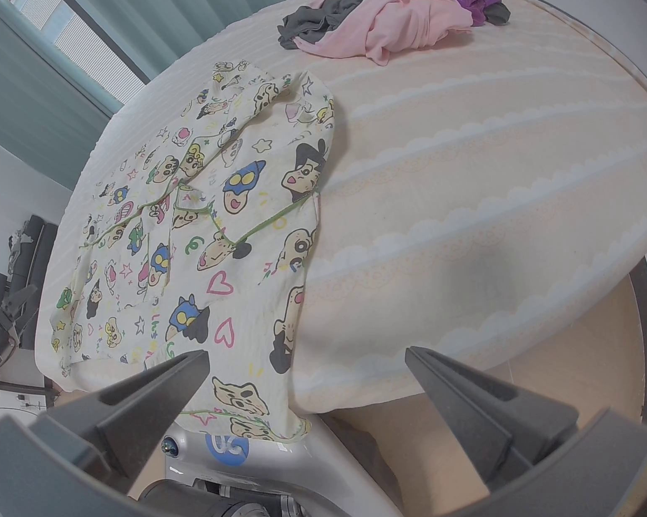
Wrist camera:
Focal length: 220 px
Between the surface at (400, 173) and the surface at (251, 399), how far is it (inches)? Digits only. 8.2
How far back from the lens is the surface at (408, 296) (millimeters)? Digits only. 137
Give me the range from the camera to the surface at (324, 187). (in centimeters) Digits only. 17.9
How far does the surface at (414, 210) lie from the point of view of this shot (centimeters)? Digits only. 15.2
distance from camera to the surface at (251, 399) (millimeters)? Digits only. 138
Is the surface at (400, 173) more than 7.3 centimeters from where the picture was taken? yes
